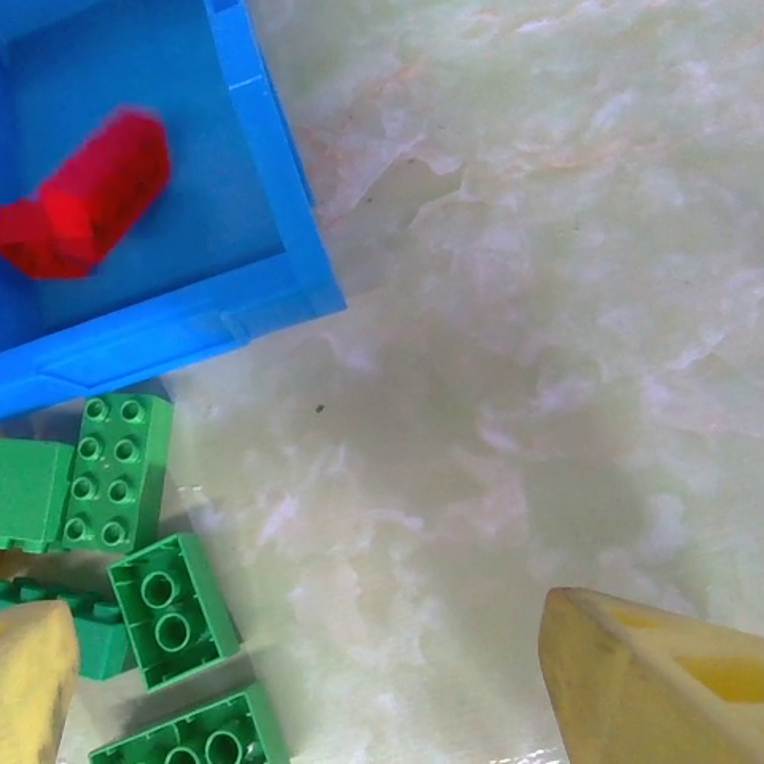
Are the jaws nearer the tray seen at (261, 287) or the red bricks?
The tray.
